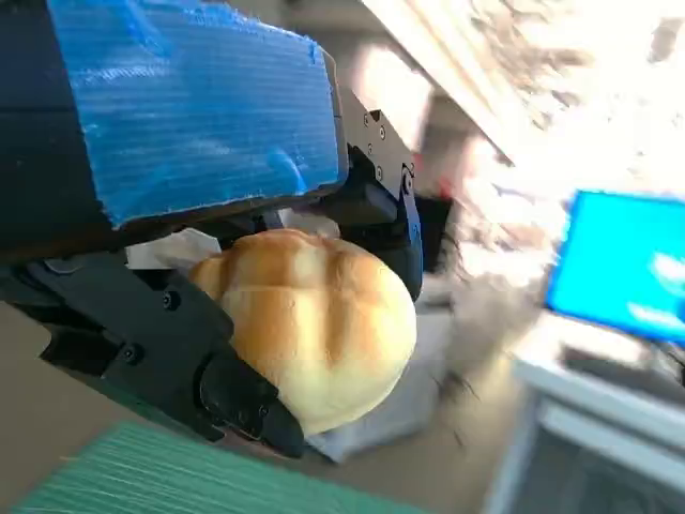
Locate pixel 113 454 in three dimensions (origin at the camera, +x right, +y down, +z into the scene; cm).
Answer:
(-23.1, 19.8, 42.3)

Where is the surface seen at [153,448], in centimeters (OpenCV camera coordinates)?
(-20.1, 20.2, 44.6)

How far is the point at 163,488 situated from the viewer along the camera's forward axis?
1.299 feet

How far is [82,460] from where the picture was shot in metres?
0.404

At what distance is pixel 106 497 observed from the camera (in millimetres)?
371

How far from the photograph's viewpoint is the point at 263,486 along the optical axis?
0.431 m

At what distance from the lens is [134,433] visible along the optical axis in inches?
18.16

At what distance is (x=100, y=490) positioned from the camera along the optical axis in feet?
1.233

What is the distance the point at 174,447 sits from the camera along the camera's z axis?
45.6 centimetres

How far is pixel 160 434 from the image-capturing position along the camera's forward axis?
47.2 centimetres

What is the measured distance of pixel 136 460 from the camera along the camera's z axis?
42.3 cm

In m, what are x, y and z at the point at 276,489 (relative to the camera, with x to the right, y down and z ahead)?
(-0.067, 0.238, 0.432)

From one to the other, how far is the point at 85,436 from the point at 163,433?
0.255ft
